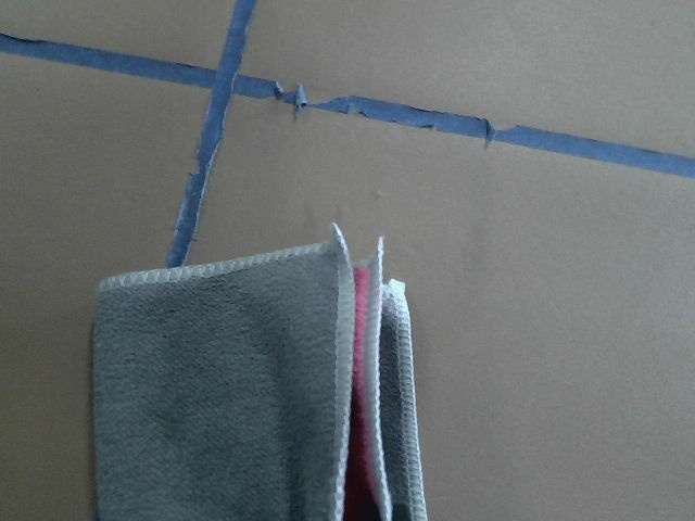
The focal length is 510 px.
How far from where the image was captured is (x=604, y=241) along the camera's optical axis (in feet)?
0.748

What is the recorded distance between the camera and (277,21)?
0.247m

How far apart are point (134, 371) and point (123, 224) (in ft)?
0.213

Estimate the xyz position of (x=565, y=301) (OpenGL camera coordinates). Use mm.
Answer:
(95, -17, -222)

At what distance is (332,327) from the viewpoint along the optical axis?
0.671 ft

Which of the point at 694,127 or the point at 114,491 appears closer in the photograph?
the point at 114,491

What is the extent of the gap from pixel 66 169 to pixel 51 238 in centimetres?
3.2

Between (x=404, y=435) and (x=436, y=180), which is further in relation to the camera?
(x=436, y=180)

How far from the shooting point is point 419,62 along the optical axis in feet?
0.800

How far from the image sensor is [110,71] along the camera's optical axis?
0.239m

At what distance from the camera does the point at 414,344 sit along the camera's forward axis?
216mm

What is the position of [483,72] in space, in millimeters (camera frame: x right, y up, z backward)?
(65, 92, -244)

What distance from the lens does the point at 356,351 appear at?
8.15 inches

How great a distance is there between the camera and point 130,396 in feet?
0.670

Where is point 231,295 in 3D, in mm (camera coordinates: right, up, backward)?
(-49, -14, -215)

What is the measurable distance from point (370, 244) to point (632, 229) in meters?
0.120

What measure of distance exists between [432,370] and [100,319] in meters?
0.141

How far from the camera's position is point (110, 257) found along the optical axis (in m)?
0.219

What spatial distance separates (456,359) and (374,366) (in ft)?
0.121

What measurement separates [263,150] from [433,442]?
0.148 meters

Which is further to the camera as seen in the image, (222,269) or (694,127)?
(694,127)
